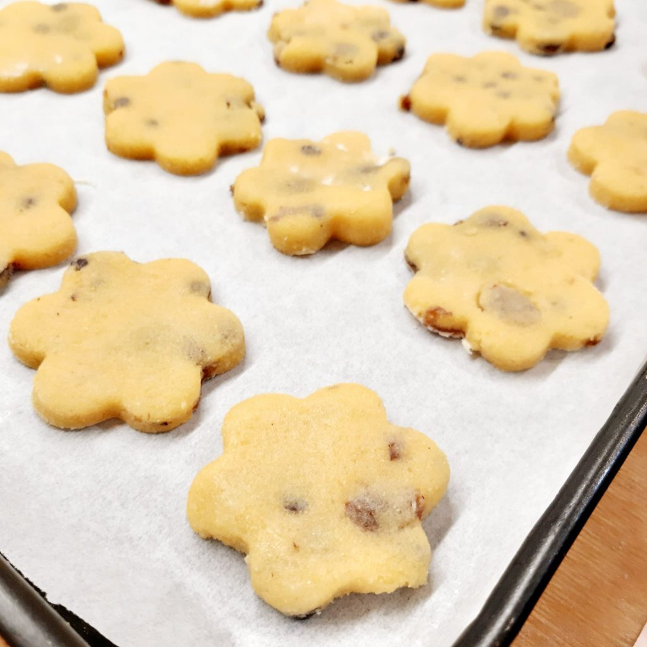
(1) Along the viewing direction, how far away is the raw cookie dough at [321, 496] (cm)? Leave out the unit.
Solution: 25.2
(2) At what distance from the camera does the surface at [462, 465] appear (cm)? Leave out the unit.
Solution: 27.1
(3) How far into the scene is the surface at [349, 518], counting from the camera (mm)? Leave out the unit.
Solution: 249
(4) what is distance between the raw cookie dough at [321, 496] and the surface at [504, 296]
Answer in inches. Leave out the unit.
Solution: 3.4
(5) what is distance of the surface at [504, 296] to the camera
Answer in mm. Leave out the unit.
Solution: 302
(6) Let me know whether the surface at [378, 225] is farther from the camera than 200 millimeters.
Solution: yes
